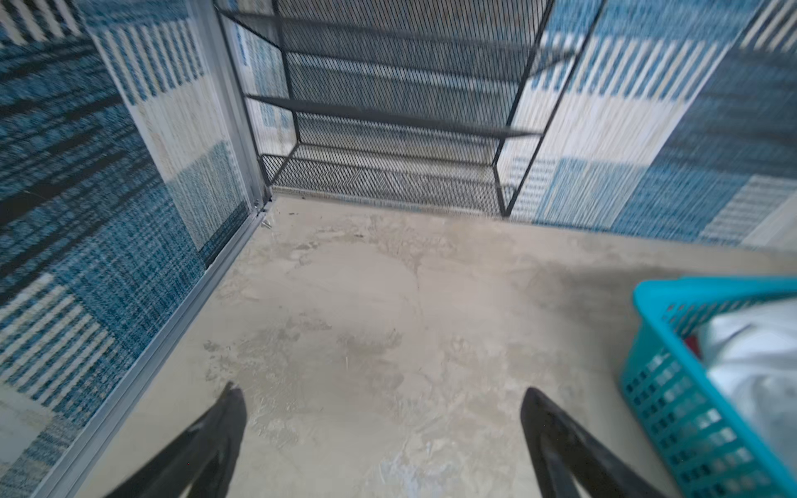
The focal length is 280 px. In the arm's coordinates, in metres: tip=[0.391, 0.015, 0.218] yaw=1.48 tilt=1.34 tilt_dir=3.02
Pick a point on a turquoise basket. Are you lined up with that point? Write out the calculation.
Turquoise basket: pixel (710, 462)
Spot straight below the gripper: below the image
Error right in the image ~ 0.250 m
Error up in the image ~ 0.015 m
Image right, in the arm's axes = (cos(yaw), sin(yaw)) = (cos(1.48), sin(1.48)) = (0.091, 0.996)
Image up, in the arm's axes = (-sin(yaw), cos(yaw)) = (-0.996, 0.091)
Move = error right * image right + error up * image up = 0.250 * (0.091, 0.996) + 0.015 * (-0.996, 0.091) = (0.008, 0.250) m
New position = tip + move = (0.391, 0.015) + (0.008, 0.250) = (0.399, 0.265) m
Distance to move = sqrt(0.008**2 + 0.250**2) = 0.250 m
Lined up (within 0.02 m)? 0.250 >= 0.02, so no
